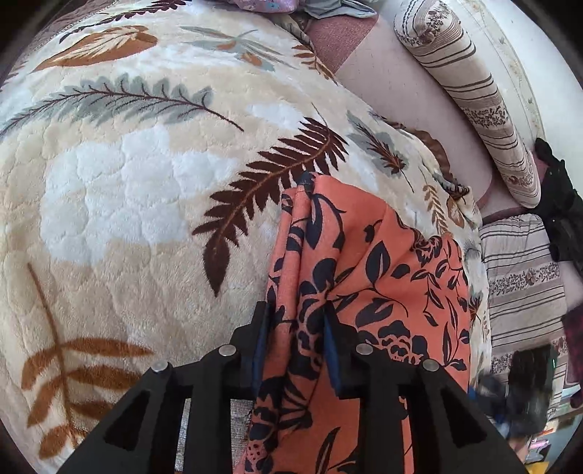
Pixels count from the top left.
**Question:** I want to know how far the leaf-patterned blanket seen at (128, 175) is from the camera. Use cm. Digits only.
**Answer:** 9.8

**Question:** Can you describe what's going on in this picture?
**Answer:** A black gripper is around a bunched-up reddish-orange cloth with dark leafy prints, on a pale quilted cover decorated with ferns and leaves.

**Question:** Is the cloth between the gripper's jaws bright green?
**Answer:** No, it's reddish-orange.

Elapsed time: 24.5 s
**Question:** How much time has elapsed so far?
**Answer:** 24.5 s

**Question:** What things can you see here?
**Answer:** Patterned cloth, leaf-print quilt, striped fabric, black gripper jaws

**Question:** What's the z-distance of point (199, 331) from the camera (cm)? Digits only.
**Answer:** 10.1

